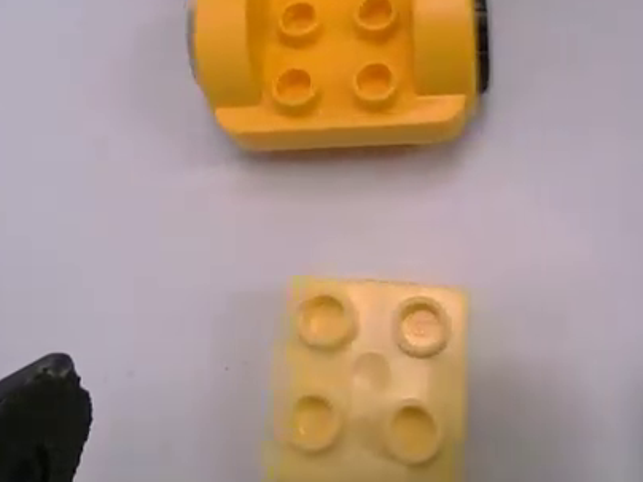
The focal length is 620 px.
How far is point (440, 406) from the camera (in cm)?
10.0
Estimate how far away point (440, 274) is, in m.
0.128
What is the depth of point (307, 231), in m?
0.135
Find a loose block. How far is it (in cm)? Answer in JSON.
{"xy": [371, 417], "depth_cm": 10.1}
